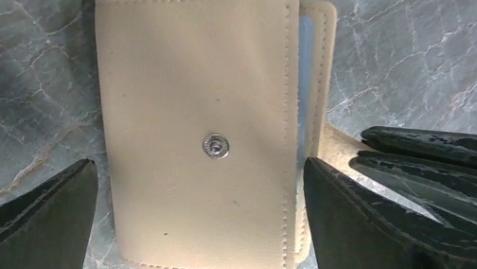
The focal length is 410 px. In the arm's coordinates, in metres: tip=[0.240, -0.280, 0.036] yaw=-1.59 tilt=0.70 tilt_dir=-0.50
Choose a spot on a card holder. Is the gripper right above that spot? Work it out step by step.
Card holder: pixel (216, 53)
Spot straight below the gripper: (199, 167)
Error right in the image ≈ 0.002 m
Error up in the image ≈ 0.042 m
Image right, in the arm's axes = (cos(yaw), sin(yaw)) = (cos(-1.59), sin(-1.59)) = (-0.019, -1.000)
Image up, in the arm's axes = (-sin(yaw), cos(yaw)) = (1.000, -0.019)
Move = error right · image right + error up · image up = 0.002 · (-0.019, -1.000) + 0.042 · (1.000, -0.019) = (0.042, -0.003) m
Goal = tip + move = (0.240, -0.280) + (0.042, -0.003) = (0.282, -0.283) m
Distance to move = √(0.042² + (-0.003)²) = 0.042 m
Lined up (within 0.02 m)? 0.042 ≥ 0.02, so no
